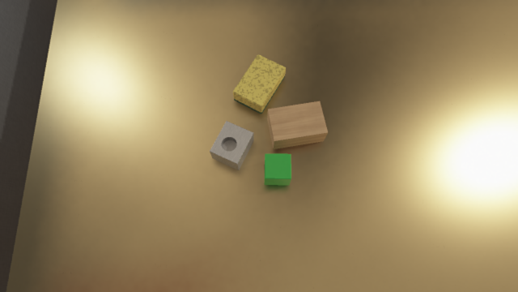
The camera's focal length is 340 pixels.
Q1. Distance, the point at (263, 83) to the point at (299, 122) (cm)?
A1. 10.6

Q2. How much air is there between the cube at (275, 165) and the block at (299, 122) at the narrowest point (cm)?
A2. 2.3

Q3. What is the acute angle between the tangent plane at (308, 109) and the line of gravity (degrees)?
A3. 90

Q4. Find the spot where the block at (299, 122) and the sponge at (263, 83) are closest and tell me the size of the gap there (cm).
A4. 1.5

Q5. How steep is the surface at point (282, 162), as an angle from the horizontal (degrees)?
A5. 0

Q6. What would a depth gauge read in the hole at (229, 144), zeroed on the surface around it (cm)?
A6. 1.6

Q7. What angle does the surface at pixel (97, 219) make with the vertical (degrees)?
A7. 90

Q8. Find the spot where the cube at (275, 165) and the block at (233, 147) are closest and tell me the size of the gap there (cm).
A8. 3.4

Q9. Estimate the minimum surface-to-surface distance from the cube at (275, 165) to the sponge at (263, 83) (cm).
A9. 9.4

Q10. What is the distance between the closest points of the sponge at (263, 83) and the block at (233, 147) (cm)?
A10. 5.5

